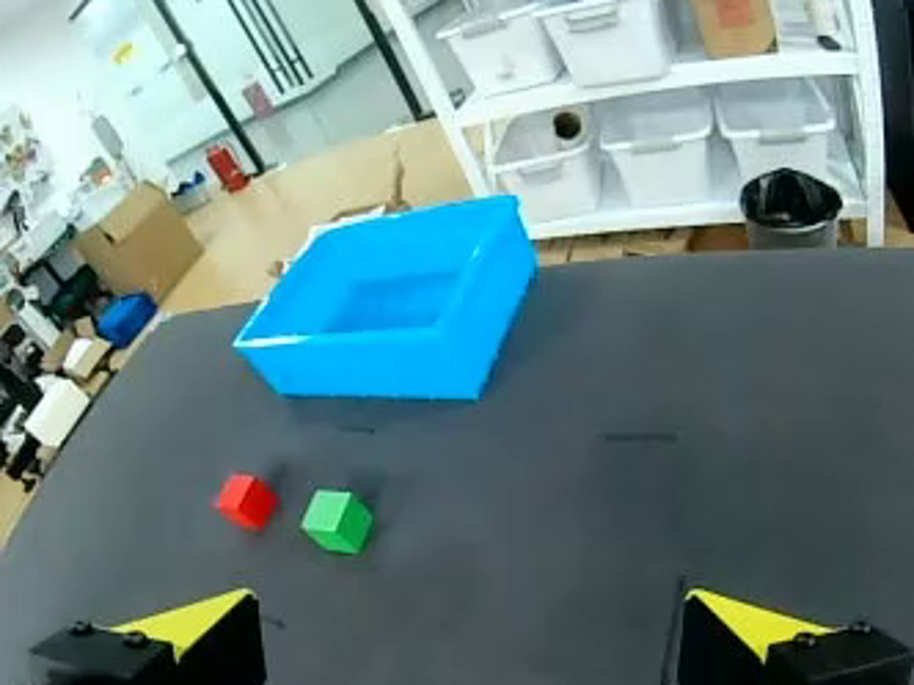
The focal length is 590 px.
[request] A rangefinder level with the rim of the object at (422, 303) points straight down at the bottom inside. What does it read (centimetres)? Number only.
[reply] 6.8
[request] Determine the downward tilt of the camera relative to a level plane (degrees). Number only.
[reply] 36
